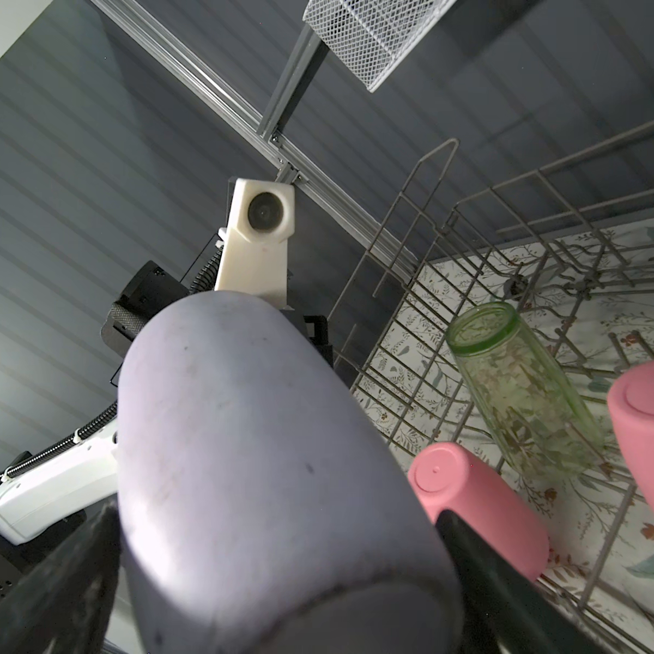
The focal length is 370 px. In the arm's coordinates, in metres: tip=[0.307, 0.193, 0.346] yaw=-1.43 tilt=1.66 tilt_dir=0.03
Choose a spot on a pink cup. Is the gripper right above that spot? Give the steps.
Pink cup: at (456, 482)
Where the gripper would land: (271, 527)
Offset right in the picture ~ -0.006 m (measured in the arm's xy plane; from this camera angle, the point appears right of the landing spot)
Offset up in the picture ~ 0.163 m
Picture right, in the arm's axes = (cos(yaw), sin(yaw)) = (cos(-1.43), sin(-1.43)) = (0.140, -0.990)
Picture up, in the arm's axes = (-sin(yaw), cos(yaw)) = (0.990, 0.140)
Move = offset right * picture right + offset up * picture up = -0.006 * (0.140, -0.990) + 0.163 * (0.990, 0.140) = (0.161, 0.029) m
Goal = tip + move = (0.307, 0.193) + (0.161, 0.029) = (0.468, 0.222) m
Distance to move = sqrt(0.161**2 + 0.029**2) = 0.164 m
Lined up (within 0.02 m)? 0.164 >= 0.02, so no
